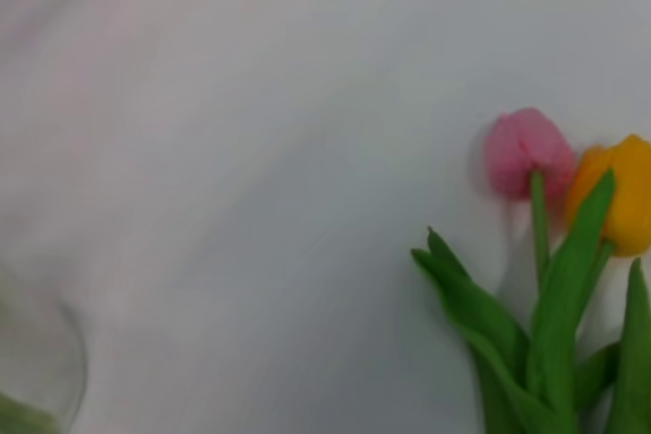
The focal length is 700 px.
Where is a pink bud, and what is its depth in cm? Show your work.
Location: (524, 144)
Edge pixels: (484, 156), (570, 150)
Size in the image = √((570 - 484)² + (156 - 150)²) = 86 px
Actual size ≈ 3.3 cm
Distance from the camera = focal length · actual size / size in the image = 700 · 3.3 / 86 = 26.9 cm
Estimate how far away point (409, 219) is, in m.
0.28
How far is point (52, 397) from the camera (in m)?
0.26
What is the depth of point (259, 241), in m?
0.28
